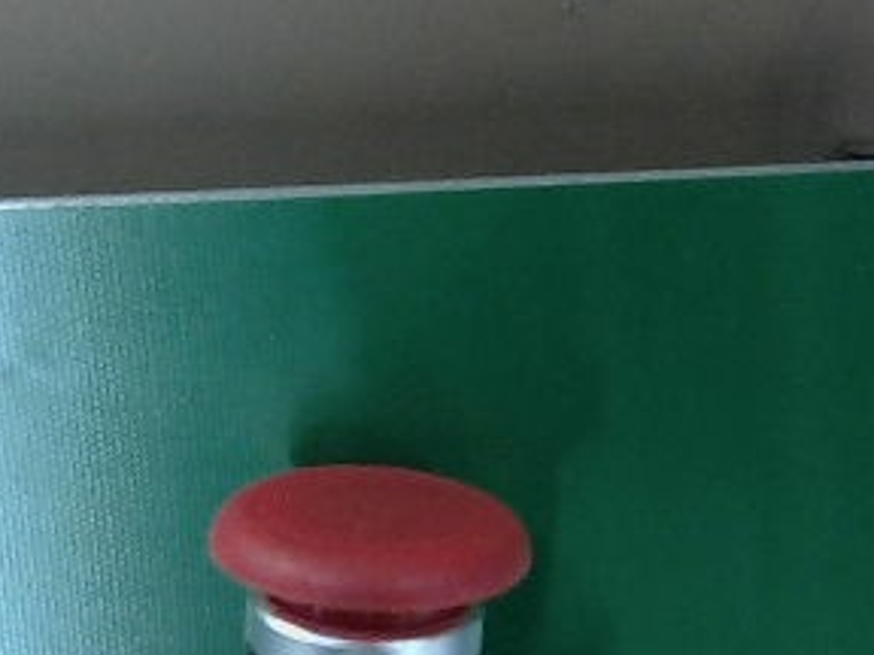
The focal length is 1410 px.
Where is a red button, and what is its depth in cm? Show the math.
Pixel: (365, 547)
Opposite edges: (210, 541), (528, 560)
Size in the image = sqrt((528 - 210)^2 + (560 - 541)^2) = 319 px
True size: about 4.1 cm
Distance = focal length * true size / size in the image = 1410 * 4.1 / 319 = 18.1 cm
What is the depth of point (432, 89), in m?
0.252
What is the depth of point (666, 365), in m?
0.186
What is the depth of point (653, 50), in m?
0.249
